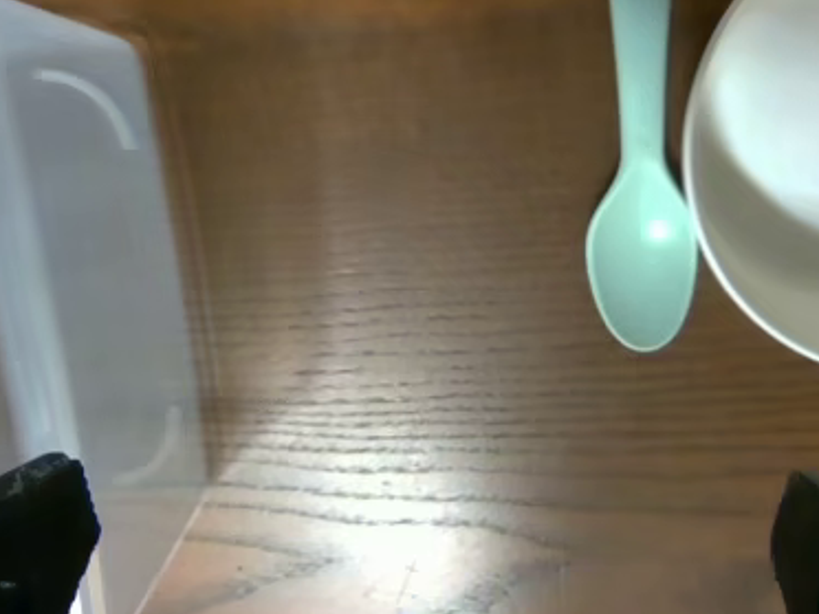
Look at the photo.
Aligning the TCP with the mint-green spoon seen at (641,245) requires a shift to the right.
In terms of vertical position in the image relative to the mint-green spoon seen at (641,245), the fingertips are further down.
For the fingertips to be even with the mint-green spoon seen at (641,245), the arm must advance 12.7 centimeters.
